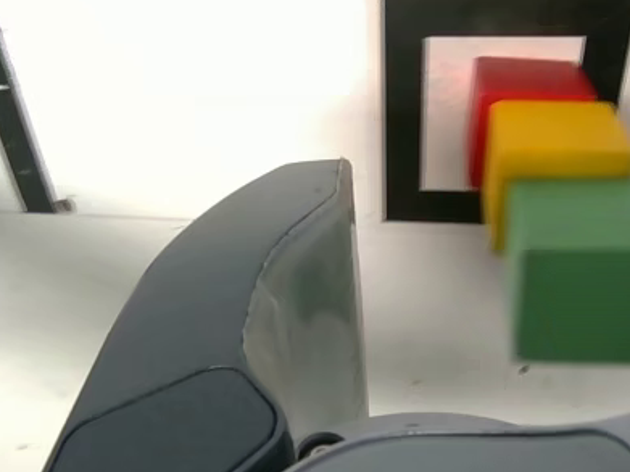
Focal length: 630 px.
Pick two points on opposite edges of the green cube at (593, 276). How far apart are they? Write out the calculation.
True size ≈ 5.1 cm
Endpoints: (593, 181), (593, 361)
Size in pixels = 361 - 181 = 180 px
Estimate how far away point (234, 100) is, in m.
0.279
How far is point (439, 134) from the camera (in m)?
0.274
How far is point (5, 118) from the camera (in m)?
0.299
